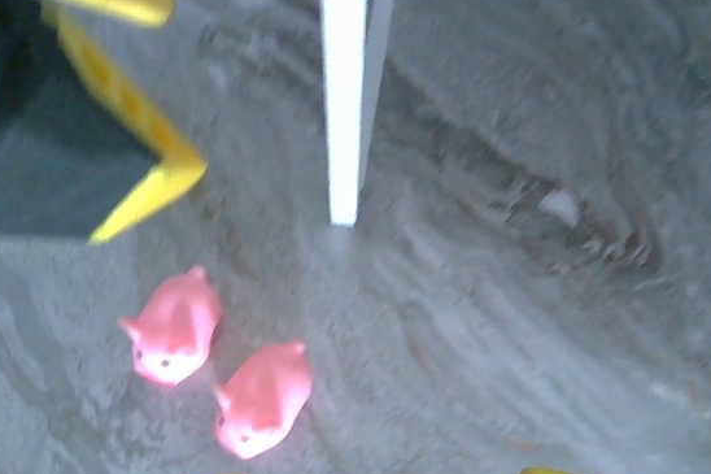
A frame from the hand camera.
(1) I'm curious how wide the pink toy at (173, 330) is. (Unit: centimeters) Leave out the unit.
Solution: 4.4
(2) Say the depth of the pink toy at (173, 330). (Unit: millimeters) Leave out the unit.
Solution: 203
